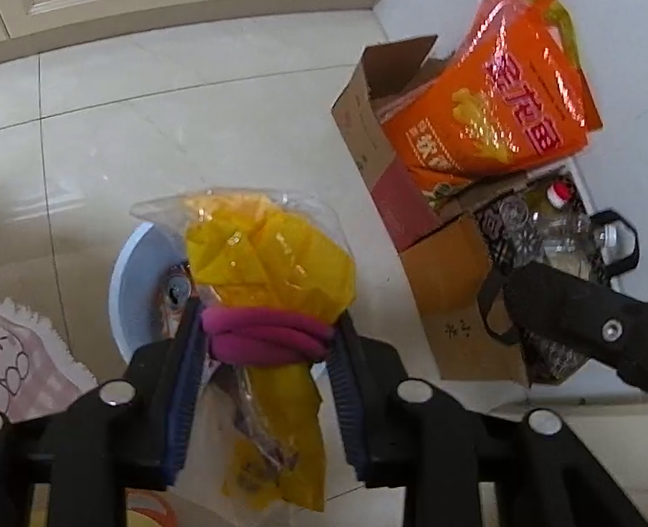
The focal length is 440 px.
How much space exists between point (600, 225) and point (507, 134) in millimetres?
198

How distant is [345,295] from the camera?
0.11 metres

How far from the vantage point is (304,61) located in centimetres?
85.3

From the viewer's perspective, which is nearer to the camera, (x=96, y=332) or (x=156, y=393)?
(x=156, y=393)

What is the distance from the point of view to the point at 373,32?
92.9 centimetres

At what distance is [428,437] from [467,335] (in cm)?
64.0

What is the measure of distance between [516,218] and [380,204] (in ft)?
0.98

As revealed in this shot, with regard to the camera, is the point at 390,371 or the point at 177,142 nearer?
the point at 390,371

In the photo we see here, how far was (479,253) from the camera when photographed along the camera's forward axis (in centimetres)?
55.7

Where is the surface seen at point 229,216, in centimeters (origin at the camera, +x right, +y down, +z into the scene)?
(-2.1, -1.0, 9.6)

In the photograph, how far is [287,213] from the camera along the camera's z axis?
4.09 inches

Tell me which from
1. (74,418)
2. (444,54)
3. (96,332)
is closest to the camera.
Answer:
(74,418)

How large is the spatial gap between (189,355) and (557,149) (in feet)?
2.11

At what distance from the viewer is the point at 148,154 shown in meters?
0.72

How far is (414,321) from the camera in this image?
805mm

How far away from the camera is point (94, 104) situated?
70.3cm

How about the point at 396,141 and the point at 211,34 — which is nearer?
the point at 396,141

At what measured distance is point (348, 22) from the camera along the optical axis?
0.91m

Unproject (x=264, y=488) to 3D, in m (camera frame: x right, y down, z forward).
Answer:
(-0.013, 0.058, 0.102)

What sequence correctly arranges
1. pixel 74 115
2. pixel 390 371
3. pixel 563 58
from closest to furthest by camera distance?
pixel 390 371
pixel 563 58
pixel 74 115

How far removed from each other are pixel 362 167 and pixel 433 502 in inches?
30.61

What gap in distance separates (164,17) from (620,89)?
2.686 ft

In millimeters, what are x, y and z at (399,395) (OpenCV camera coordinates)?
(15, 26, 82)
